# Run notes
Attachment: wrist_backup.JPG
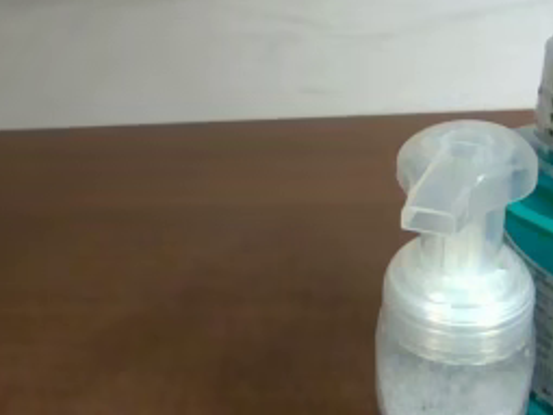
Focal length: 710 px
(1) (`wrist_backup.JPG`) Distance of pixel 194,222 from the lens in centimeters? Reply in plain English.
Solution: It's roughly 49.5 centimetres from the lens.
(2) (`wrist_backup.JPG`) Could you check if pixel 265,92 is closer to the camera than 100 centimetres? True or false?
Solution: true
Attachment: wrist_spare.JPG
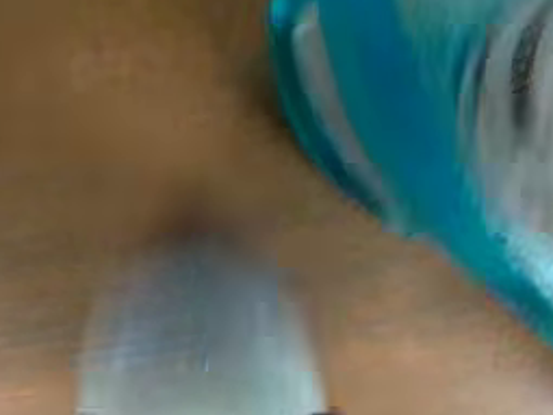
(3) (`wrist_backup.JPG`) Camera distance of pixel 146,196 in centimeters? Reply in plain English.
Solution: Roughly 53.2 centimetres from the viewpoint.
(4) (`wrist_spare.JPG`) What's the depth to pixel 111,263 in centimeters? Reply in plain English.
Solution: Pixel 111,263 sits about 22.3 centimetres away.
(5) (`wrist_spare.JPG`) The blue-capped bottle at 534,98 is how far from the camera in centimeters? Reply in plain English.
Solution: 6.6 centimetres or so.
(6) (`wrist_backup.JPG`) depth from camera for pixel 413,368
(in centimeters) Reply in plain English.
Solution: The depth is 20.0 centimetres.
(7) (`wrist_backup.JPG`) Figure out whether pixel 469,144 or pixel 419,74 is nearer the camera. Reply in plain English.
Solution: Pixel 469,144 sits closer.
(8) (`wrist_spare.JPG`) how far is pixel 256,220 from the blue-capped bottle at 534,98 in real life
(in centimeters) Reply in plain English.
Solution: About 16.3 centimetres, straight-line.
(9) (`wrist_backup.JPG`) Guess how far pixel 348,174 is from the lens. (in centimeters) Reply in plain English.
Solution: Around 54.1 centimetres.
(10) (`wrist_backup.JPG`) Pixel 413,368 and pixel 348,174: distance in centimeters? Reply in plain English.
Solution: Around 34.8 centimetres.
